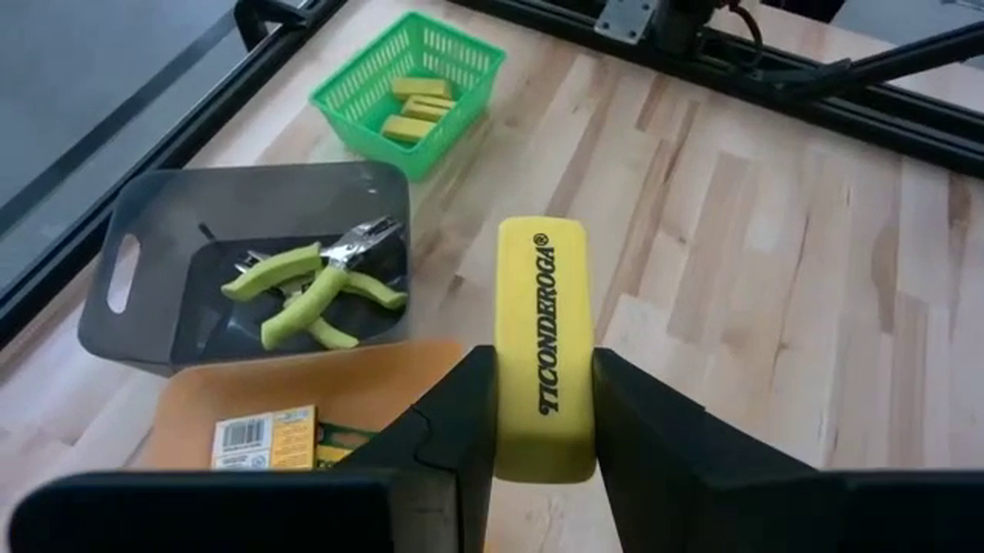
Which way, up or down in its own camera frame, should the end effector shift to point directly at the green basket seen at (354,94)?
up
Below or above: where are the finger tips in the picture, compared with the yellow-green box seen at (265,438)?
above
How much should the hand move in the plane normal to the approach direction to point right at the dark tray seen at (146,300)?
left 25.7 centimetres, down 7.5 centimetres
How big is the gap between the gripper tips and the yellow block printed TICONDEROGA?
1.2 centimetres
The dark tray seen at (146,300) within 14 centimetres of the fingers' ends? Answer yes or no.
no
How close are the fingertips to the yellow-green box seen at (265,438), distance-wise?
27.6 centimetres
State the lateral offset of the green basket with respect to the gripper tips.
left 14.1 centimetres
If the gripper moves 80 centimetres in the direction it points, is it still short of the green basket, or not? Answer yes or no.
no
